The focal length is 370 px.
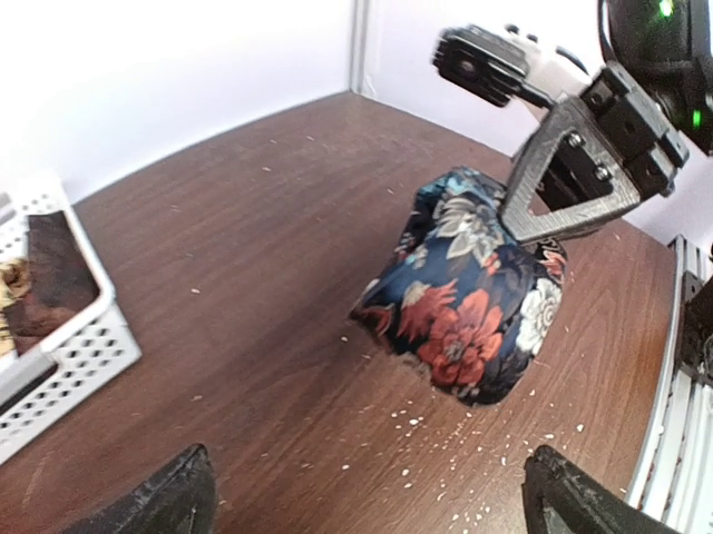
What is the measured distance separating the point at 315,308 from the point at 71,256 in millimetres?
229

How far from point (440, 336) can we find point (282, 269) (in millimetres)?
268

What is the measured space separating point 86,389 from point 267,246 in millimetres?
228

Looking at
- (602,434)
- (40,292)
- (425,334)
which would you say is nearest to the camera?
(425,334)

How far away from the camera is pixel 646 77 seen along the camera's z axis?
16.6 cm

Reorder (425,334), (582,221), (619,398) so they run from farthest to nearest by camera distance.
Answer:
(619,398)
(582,221)
(425,334)

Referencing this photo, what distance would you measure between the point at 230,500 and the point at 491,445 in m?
0.193

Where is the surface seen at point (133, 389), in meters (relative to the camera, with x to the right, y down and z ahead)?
(-0.190, 0.091, 0.257)

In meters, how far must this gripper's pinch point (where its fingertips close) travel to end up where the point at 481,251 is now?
0.077

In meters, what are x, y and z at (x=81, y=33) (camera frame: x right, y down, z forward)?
(-0.376, -0.324, 0.324)

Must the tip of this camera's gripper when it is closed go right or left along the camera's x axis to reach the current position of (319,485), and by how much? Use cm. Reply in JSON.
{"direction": "left", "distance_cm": 3.3}

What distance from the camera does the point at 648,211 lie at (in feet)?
1.650

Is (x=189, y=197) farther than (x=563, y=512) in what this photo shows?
Yes

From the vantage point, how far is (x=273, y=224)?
1.335 ft

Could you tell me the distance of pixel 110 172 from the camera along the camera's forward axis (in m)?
0.470

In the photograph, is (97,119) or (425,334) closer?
(425,334)

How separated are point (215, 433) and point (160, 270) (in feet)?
0.620

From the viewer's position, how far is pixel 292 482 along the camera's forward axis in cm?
22.7

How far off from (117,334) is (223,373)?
3.58 inches

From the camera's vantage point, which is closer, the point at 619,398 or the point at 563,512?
the point at 563,512

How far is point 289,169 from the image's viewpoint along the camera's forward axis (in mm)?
491

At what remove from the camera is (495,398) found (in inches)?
4.68

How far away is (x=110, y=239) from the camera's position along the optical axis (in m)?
0.373

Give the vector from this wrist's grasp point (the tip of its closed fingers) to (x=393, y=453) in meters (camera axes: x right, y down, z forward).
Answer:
(0.019, 0.071, 0.154)

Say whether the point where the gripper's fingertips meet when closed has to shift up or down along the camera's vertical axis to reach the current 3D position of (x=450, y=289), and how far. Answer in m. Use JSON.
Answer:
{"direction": "up", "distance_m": 0.049}

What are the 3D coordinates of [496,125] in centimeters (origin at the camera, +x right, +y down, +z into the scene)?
(24.2, -28.5, 62.9)

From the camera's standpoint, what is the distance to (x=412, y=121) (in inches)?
25.03
